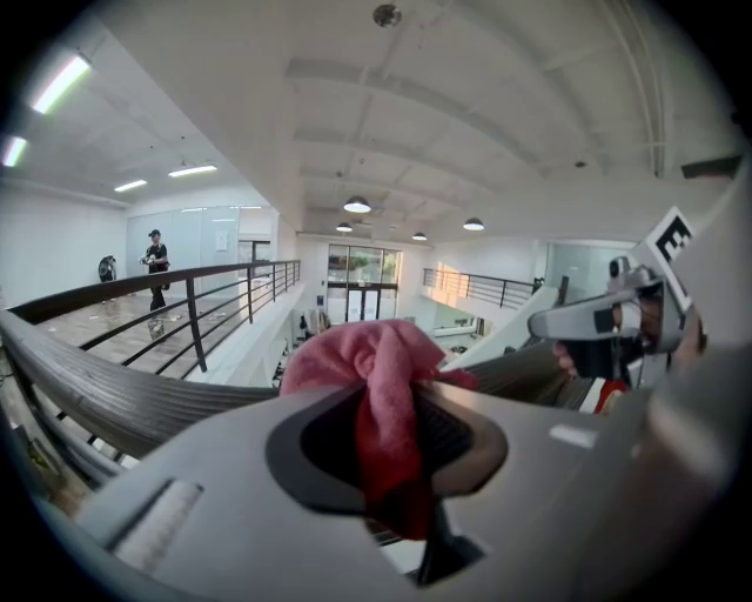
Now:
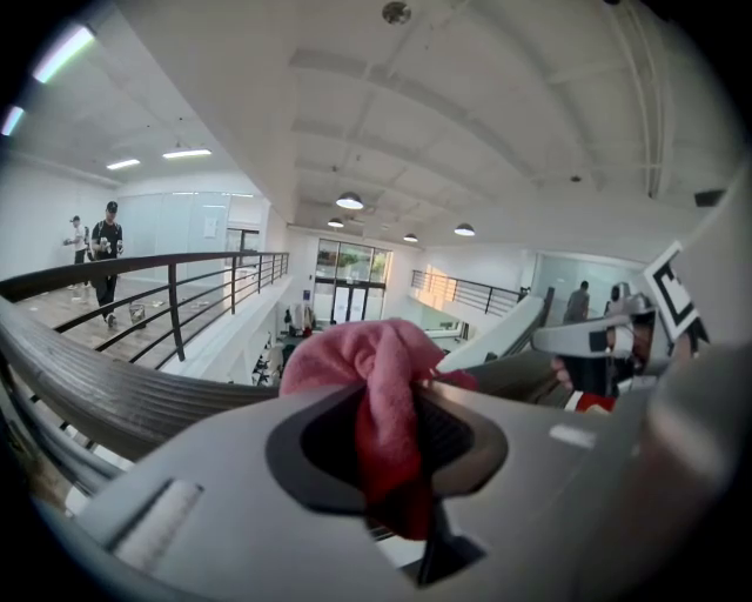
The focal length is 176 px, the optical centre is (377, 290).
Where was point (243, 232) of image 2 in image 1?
[254, 243]
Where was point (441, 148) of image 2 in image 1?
[443, 145]
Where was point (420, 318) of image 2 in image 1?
[434, 316]
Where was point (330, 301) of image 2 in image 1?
[344, 305]
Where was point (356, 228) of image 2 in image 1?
[365, 231]
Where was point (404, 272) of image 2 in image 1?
[415, 271]
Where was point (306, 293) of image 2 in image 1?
[319, 298]
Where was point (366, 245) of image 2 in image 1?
[375, 247]
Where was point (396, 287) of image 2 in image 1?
[408, 287]
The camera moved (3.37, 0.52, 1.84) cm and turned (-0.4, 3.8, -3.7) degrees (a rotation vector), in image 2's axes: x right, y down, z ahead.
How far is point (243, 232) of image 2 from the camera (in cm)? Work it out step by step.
In image 1: (254, 243)
Lens distortion: too large to triangulate
Estimated depth ≈ 596.2 cm
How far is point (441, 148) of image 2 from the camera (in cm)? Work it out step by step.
In image 1: (443, 145)
Lens distortion: too large to triangulate
Estimated depth ≈ 295.2 cm
